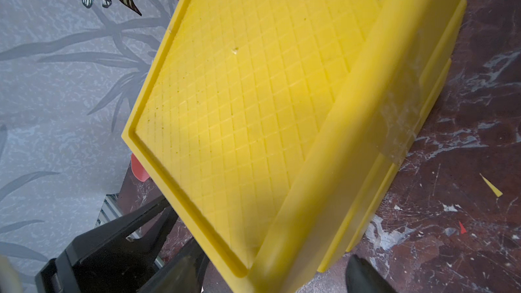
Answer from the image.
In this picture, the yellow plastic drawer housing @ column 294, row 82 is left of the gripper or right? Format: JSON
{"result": "right"}

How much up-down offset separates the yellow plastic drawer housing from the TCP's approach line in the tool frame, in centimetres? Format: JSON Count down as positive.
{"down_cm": -6.3}

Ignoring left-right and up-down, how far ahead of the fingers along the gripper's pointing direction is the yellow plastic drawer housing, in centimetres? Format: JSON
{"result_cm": 5.2}

